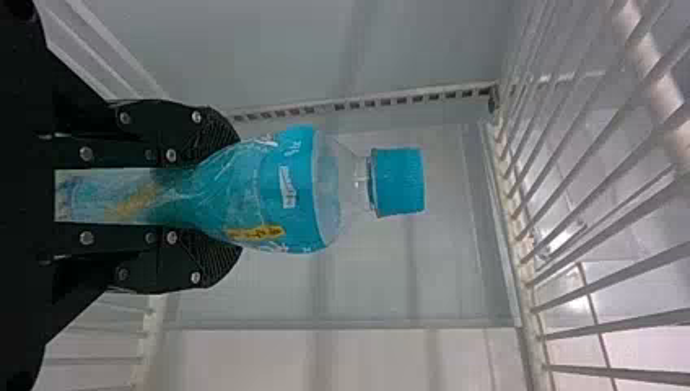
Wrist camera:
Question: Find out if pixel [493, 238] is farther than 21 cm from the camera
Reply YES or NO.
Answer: YES

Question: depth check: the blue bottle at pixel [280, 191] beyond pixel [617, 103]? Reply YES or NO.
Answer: NO

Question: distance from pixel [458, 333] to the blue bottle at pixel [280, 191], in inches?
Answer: Just about 7.7 in.

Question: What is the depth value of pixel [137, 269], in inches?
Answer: Roughly 4.7 in.

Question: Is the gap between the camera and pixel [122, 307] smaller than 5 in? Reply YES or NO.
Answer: NO

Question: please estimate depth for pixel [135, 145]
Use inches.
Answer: It's roughly 4.7 in from the lens.

